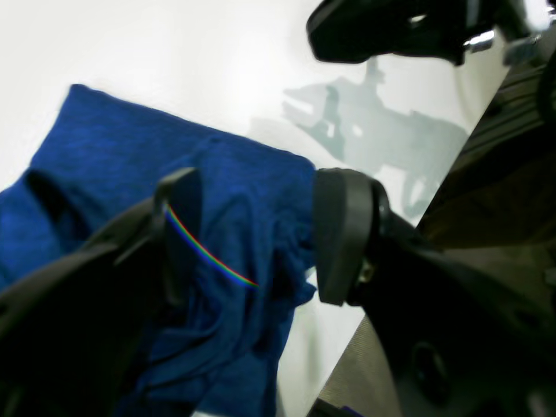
[request] What distance separates point 533,256 from the camera? Answer in centimeters.
[reply] 154.4 centimeters.
[request] So how far away from us is point 452,68 in this picture? Answer in centimeters.
[reply] 37.8 centimeters.
[request] Depth of point 395,91 from the viewer? Answer in centimeters.
[reply] 32.7 centimeters.
[request] Okay, point 414,101 versus point 317,383: which one's closer to the camera?
[reply] Point 317,383.
[request] Checking: how far is point 166,86 from my camera right now? Answer in centimeters.
[reply] 23.5 centimeters.
[request] Determine whether point 187,108 is positioned at a distance of less than 30 centimeters from the camera.
[reply] Yep.
